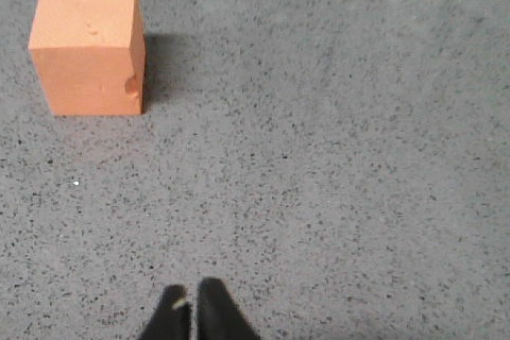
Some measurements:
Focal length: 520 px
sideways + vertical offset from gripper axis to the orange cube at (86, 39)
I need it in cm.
6.5cm left, 4.0cm up
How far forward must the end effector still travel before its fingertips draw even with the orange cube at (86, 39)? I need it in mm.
213mm
